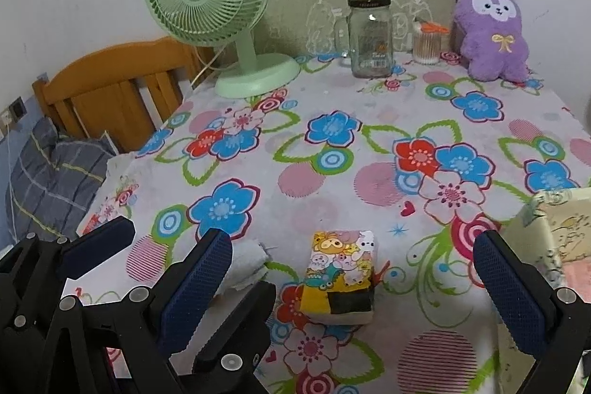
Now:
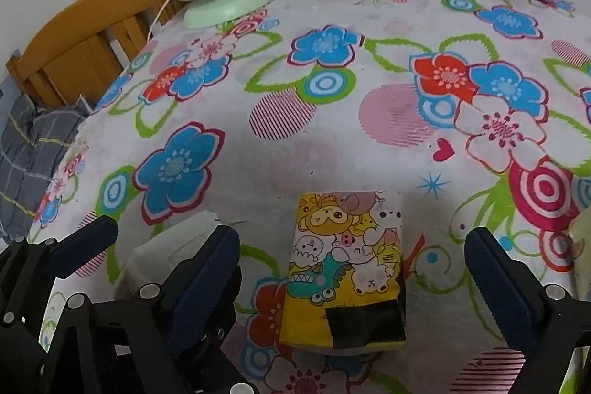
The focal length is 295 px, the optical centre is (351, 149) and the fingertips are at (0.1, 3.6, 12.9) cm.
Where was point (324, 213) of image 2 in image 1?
[329, 242]
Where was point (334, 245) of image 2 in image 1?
[334, 259]
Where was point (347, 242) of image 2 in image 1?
[341, 258]
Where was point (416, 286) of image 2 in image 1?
[382, 289]
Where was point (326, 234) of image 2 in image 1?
[330, 253]
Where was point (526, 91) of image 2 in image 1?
[477, 166]
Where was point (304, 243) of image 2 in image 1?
[316, 258]
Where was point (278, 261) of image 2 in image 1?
[297, 272]
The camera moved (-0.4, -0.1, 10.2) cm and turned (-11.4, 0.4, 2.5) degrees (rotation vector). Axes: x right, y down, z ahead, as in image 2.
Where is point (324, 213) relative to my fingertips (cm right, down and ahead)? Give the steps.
Same point in image 1: (329, 242)
Lens distortion: too large to triangulate
Depth: about 13.4 cm
Right of the camera = (x - centre x) * depth / focal length = (324 - 351) * 13.4 / 295 = -1.2 cm
Down from the camera = (y - centre y) * depth / focal length = (213 - 149) * 13.4 / 295 = 2.9 cm
From the fingertips = (right, down, depth) - fingertips = (-1.2, 2.9, 13.4) - (0.1, 3.6, 12.9) = (-1.3, -0.7, 0.5) cm
Between the fingers? maybe
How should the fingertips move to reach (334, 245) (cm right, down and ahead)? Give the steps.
Same point in image 1: (334, 259)
Lens distortion: too large to triangulate
Depth: about 12.4 cm
Right of the camera: about -0.8 cm
Down from the camera: about 4.2 cm
From the fingertips = (right, down, depth) - fingertips = (-0.8, 4.2, 12.4) - (0.1, 3.6, 12.9) = (-0.9, 0.6, -0.5) cm
Between the fingers? yes
